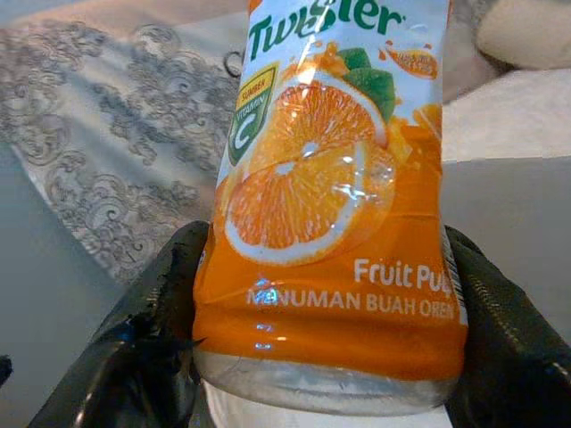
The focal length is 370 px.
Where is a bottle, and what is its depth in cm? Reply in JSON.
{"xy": [330, 308], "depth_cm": 5.8}
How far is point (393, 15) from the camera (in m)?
0.08
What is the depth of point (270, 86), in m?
0.08
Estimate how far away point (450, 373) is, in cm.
6.2
